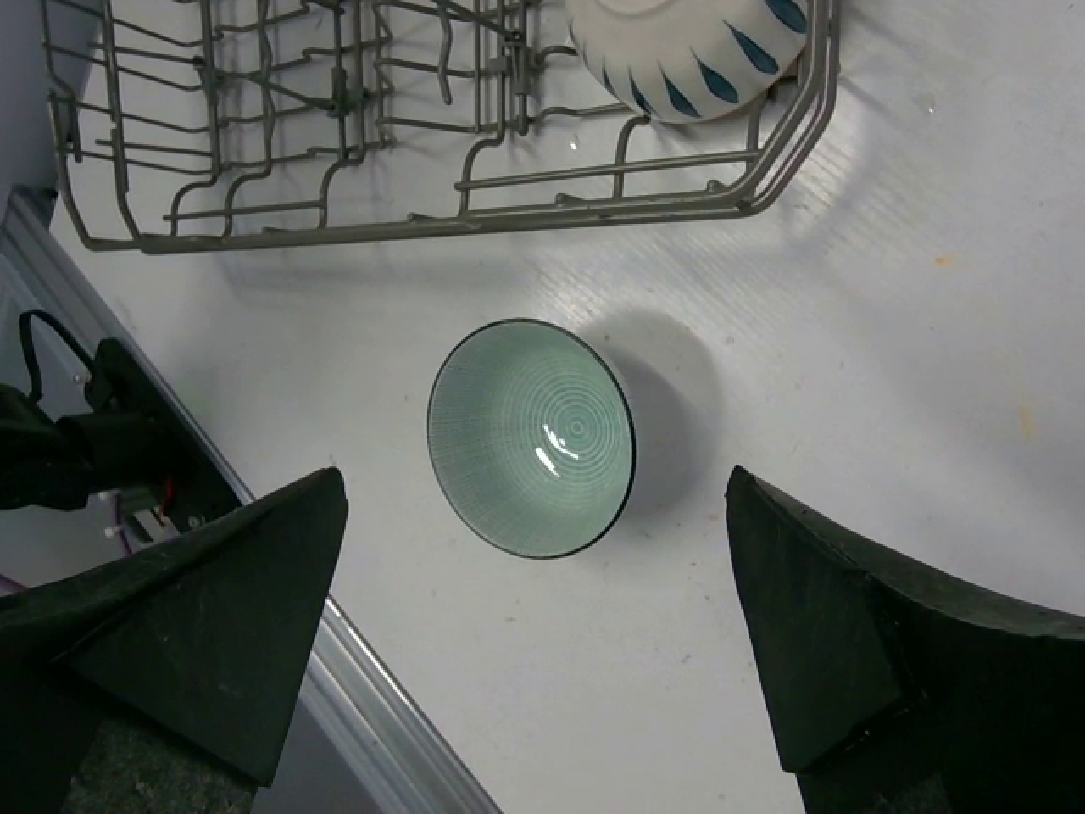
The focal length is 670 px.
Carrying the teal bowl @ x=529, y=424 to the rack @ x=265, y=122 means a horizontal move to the left in the frame.
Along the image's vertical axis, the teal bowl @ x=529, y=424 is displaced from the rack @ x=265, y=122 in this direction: down.
